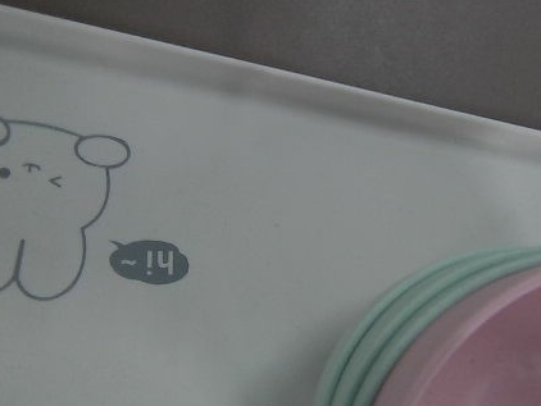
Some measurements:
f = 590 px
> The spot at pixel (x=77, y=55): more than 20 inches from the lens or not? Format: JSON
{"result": false}
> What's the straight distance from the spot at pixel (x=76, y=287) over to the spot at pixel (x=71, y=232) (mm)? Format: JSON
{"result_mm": 20}
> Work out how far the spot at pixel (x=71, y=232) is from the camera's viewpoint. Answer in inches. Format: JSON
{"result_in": 8.8}
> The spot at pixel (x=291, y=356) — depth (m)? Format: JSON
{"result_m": 0.234}
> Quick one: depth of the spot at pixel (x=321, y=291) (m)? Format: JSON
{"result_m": 0.238}
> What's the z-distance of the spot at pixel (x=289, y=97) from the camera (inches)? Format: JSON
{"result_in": 9.5}
